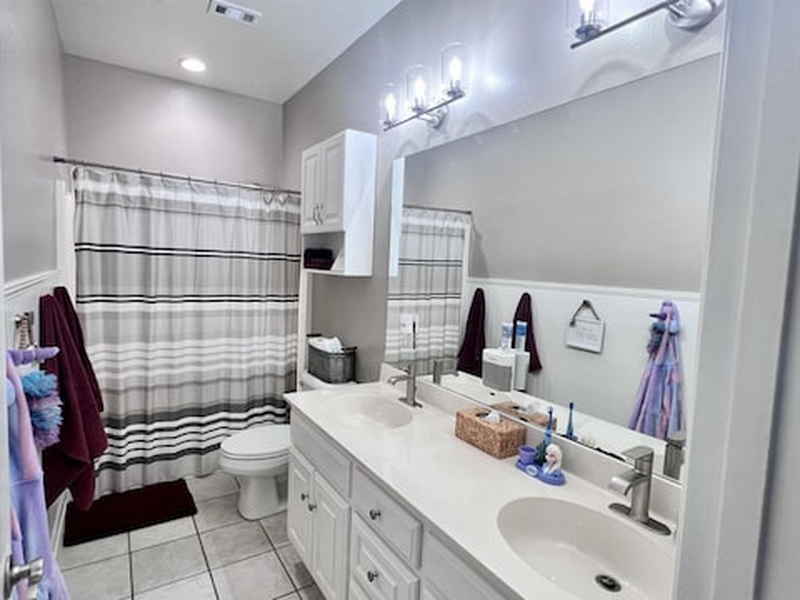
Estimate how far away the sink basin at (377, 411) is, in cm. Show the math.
Edge pixels: (334, 402), (412, 413)
Physical span ≈ 36.2 cm
Span in pixels = √((412 - 334)² + (413 - 402)²) = 79 px
Focal length ≈ 440 px
Depth = focal length · physical span / span in pixels = 440 · 36.2 / 79 = 201.6 cm
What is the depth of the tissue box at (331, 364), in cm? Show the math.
Edge pixels: (307, 364), (356, 364)
Physical span ≈ 28.6 cm
Span in pixels = 356 - 307 = 49 px
Depth = focal length · physical span / span in pixels = 440 · 28.6 / 49 = 256.8 cm
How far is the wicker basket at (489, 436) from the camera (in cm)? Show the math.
Edge pixels: (455, 413), (524, 444)
Physical span ≈ 25.5 cm
Span in pixels = √((524 - 455)² + (444 - 413)²) = 76 px
Depth = focal length · physical span / span in pixels = 440 · 25.5 / 76 = 147.6 cm
